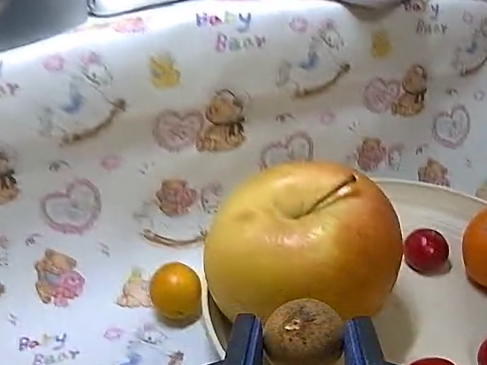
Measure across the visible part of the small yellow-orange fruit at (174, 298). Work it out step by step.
Actual span ≈ 3.1 cm
Endpoints: (174, 261), (174, 321)
Span in pixels = 321 - 261 = 60 px
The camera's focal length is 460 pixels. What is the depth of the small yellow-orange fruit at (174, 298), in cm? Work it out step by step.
Distance from the camera = focal length × actual span / span in pixels = 460 × 3.1 / 60 = 23.8 cm
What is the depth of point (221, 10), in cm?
22.1
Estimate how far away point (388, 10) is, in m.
0.253
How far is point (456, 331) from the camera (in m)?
0.214
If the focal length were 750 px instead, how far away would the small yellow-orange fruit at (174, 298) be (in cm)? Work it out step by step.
Distance from the camera = focal length × actual span / span in pixels = 750 × 3.1 / 60 = 38.8 cm
